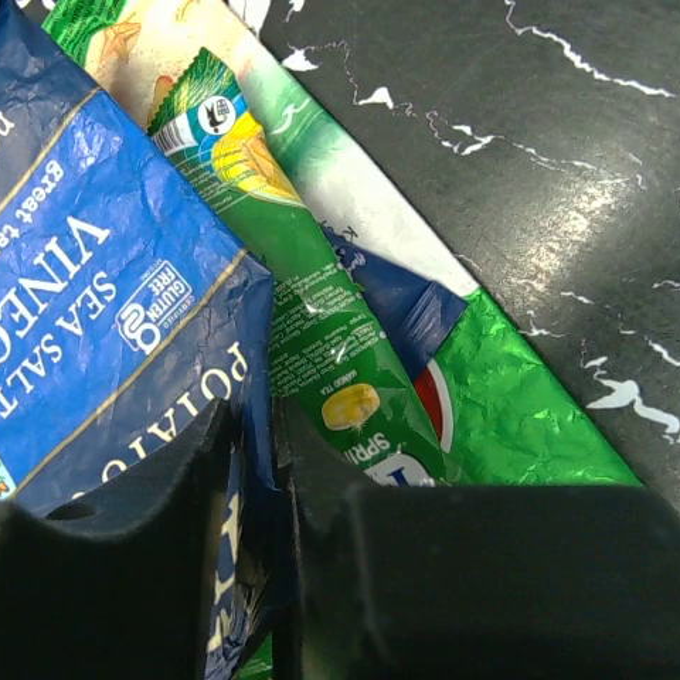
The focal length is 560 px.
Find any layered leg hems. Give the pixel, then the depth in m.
can't see any layered leg hems
Where in the image can you see a blue packet?
(x=65, y=312)
How far does the green bag at (x=505, y=411) sit from the gripper fingertips (m)? Round it.
0.07 m
